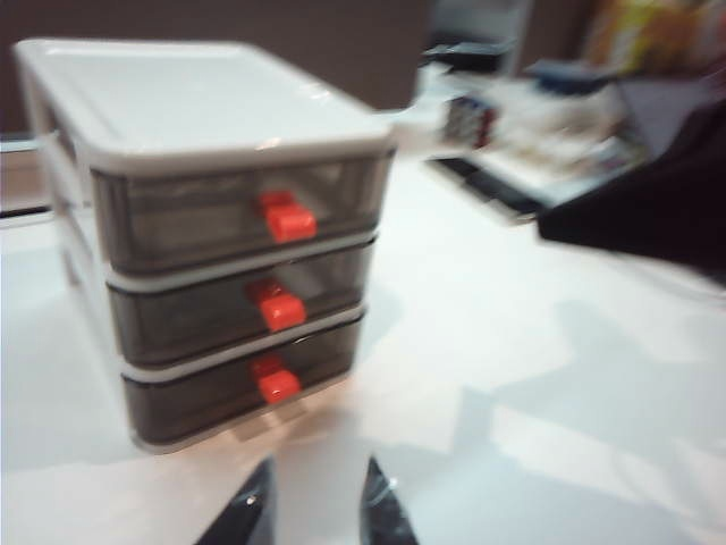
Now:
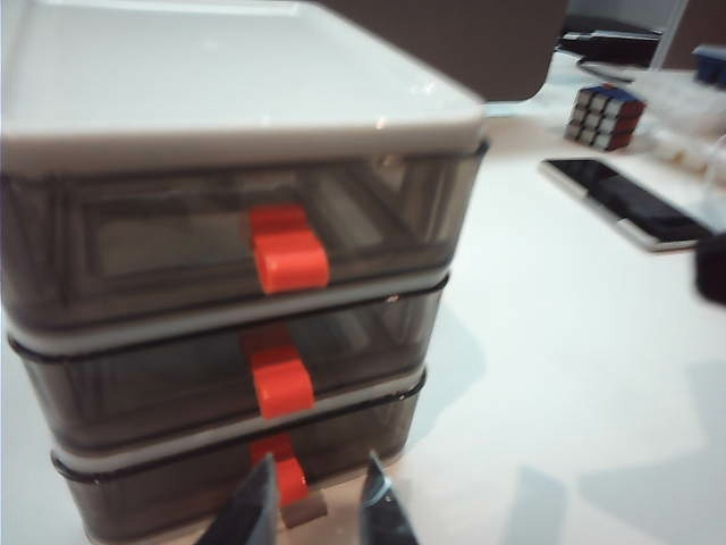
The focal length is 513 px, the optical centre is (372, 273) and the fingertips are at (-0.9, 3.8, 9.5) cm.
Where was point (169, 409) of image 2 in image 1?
[205, 333]
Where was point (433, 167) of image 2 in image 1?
[361, 165]
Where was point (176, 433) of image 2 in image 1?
[209, 350]
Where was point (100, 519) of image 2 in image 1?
[151, 423]
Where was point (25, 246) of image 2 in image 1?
[128, 221]
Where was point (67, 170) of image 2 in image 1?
[159, 173]
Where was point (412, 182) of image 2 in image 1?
[346, 176]
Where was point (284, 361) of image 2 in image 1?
[282, 294]
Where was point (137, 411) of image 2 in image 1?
[183, 335]
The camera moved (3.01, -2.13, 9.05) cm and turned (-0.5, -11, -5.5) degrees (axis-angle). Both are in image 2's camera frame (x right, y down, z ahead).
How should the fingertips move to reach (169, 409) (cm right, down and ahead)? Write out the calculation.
Match in image 1: (205, 333)
Lens distortion: small
Corrected for the turn = (205, 333) rotated by (0.5, 11, 5.5) degrees = (304, 315)
Parallax in x = 304 - 169 = 135 px
Pixels from centre = 304 - 372 = -68 px
Depth = (focal length * move right - pixels from centre * move ahead) / parallax = (513 * 3.01 - (-68) * 9.05) / 135 = (1544.13 - (-615.4)) / 135 = 2159.53 / 135 = 16.0 cm
Right of the camera = (x - centre x) * depth / focal length = (169 - 372) * 16.0 / 513 = -6.3 cm
Down from the camera = (y - centre y) * depth / focal length = (409 - 273) * 16.0 / 513 = 4.2 cm
Offset = (right, down, depth) - fingertips = (-6.3, 4.2, 16.0) - (-0.9, 3.8, 9.5) = (-5.4, 0.4, 6.5) cm
Between the fingers? no
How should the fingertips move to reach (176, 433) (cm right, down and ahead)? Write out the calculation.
Match in image 1: (209, 350)
Lens distortion: small
Corrected for the turn = (209, 350) rotated by (0.5, 11, 5.5) degrees = (306, 332)
Parallax in x = 306 - 176 = 130 px
Pixels from centre = 306 - 372 = -66 px
Depth = (focal length * move right - pixels from centre * move ahead) / parallax = (513 * 3.01 - (-66) * 9.05) / 130 = (1544.13 - (-597.3)) / 130 = 2141.43 / 130 = 16.5 cm
Right of the camera = (x - centre x) * depth / focal length = (176 - 372) * 16.5 / 513 = -6.3 cm
Down from the camera = (y - centre y) * depth / focal length = (433 - 273) * 16.5 / 513 = 5.1 cm
Offset = (right, down, depth) - fingertips = (-6.3, 5.1, 16.5) - (-0.9, 3.8, 9.5) = (-5.4, 1.3, 7.0) cm
Between the fingers? no
